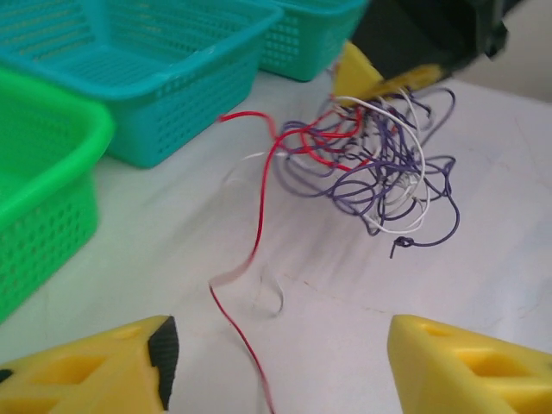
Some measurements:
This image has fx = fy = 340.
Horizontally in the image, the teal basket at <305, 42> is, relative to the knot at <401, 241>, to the left.
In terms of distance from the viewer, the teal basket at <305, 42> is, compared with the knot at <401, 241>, farther.
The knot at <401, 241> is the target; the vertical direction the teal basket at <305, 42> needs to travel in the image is down.
